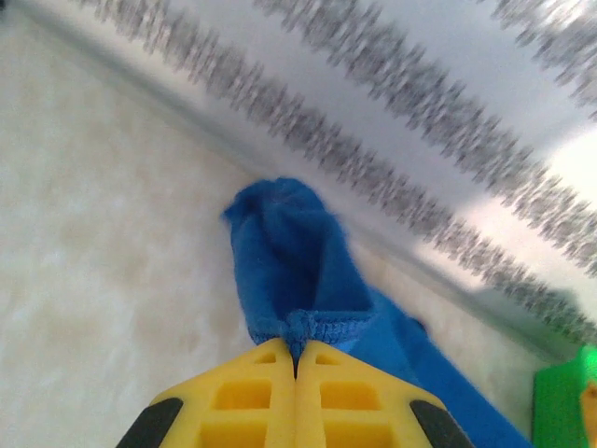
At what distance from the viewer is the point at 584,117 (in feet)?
1.211

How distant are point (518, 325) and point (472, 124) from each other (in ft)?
1.544

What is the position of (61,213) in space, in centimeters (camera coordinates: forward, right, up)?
(35.6, -22.6, 1.4)

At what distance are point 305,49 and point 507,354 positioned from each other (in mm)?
618

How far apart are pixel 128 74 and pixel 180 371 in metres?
0.360

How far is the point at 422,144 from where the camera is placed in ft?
1.463

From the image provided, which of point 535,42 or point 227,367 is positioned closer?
point 227,367

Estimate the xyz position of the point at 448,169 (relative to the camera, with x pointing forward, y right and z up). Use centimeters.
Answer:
(46.6, 19.9, 7.3)

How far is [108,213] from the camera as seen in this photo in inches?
14.95

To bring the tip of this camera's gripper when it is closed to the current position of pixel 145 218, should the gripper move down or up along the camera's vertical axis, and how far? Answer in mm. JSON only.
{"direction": "up", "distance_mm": 43}

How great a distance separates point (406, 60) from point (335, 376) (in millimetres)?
375

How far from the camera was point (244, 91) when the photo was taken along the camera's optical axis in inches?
17.67

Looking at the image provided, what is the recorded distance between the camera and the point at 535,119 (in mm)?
384

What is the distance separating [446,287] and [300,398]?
0.628 m

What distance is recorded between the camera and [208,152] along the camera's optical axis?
474 mm

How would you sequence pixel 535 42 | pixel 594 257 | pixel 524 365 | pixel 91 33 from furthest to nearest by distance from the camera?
pixel 524 365, pixel 594 257, pixel 91 33, pixel 535 42

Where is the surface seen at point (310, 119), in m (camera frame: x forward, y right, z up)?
(0.458, 0.022, 0.135)

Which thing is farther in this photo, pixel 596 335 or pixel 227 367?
pixel 596 335

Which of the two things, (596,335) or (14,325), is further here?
(596,335)

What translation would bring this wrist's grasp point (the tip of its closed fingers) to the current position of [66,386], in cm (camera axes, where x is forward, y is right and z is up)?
(21.5, -19.3, -10.2)

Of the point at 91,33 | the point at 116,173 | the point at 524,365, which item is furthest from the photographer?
the point at 524,365

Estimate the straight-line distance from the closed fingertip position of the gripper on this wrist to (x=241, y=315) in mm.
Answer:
333

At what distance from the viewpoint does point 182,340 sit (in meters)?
0.372

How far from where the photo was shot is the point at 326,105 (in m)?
0.436

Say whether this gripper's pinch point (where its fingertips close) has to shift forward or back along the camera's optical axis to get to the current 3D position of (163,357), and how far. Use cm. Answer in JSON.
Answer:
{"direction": "forward", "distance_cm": 26.3}

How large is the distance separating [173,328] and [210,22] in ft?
1.062

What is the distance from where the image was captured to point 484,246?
563 mm
